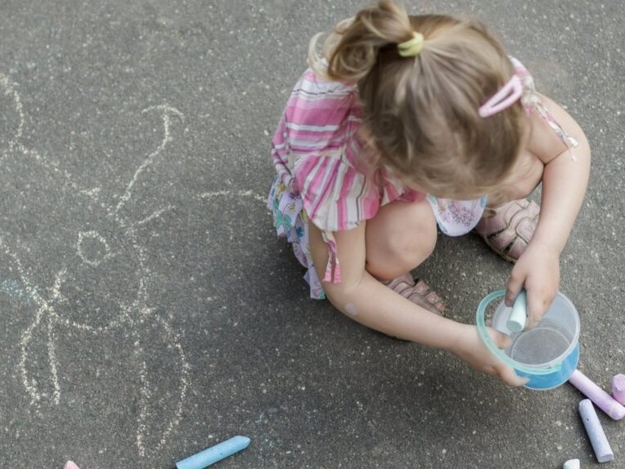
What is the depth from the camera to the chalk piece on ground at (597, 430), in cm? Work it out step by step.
Edges: (583, 399), (606, 461)
Real span across the line of sight: about 13.5 cm
Span in the image = sqrt((606 - 583)^2 + (461 - 399)^2) = 66 px
Focal length: about 810 px
Distance = focal length * real span / span in the image = 810 * 13.5 / 66 = 165.7 cm
